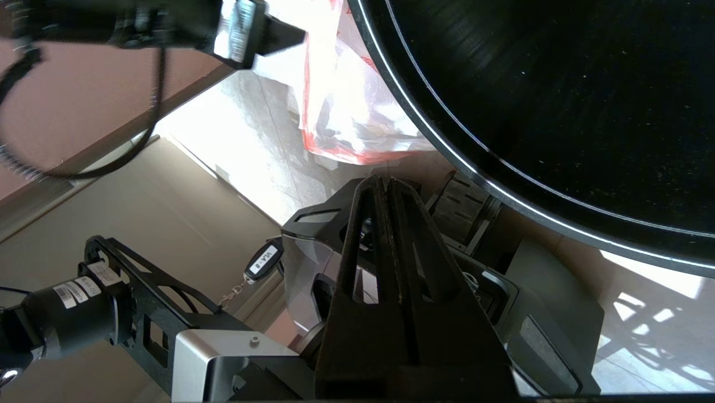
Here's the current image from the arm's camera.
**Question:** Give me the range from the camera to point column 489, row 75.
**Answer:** 202 mm

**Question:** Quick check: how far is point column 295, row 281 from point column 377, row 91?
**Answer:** 348 mm

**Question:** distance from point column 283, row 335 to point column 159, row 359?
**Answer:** 682 mm

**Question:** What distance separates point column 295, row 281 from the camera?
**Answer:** 630 mm

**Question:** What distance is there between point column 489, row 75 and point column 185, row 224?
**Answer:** 1236 mm

